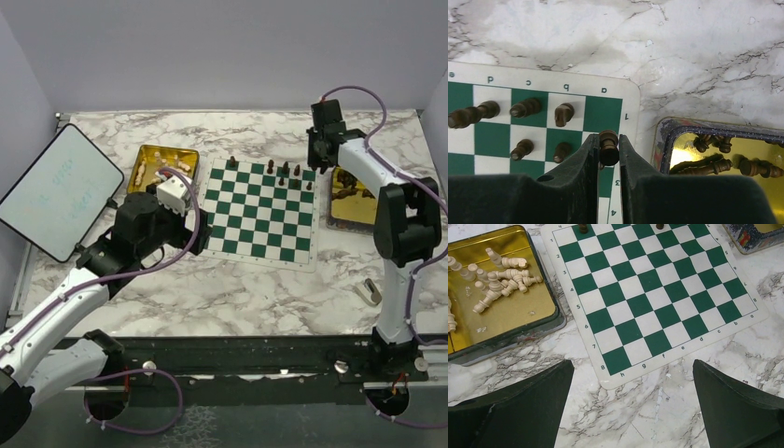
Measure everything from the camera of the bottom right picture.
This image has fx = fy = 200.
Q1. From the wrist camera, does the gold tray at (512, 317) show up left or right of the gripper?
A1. Left.

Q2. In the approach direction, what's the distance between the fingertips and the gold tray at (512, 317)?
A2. 15.7 centimeters.

